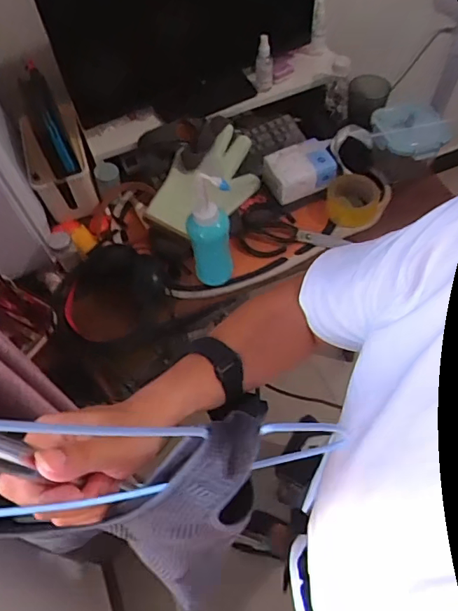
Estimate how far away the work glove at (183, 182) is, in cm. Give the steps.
Edge pixels: (146, 210), (247, 154)
Physical span ≈ 23.4 cm
Apparent span = √((247 - 146)² + (210 - 154)²) = 115 px
Focal length ≈ 490 px
Depth = focal length × physical span / apparent span = 490 × 23.4 / 115 = 99.7 cm
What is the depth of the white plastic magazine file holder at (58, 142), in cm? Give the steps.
Edge pixels: (31, 62), (72, 219)
Physical span ≈ 32.7 cm
Apparent span = √((72 - 31)² + (219 - 62)²) = 162 px
Depth = focal length × physical span / apparent span = 490 × 32.7 / 162 = 98.9 cm
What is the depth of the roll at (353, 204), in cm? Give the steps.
Edge pixels: (326, 201), (380, 201)
Physical span ≈ 11.2 cm
Apparent span = 380 - 326 = 54 px
Depth = focal length × physical span / apparent span = 490 × 11.2 / 54 = 101.6 cm
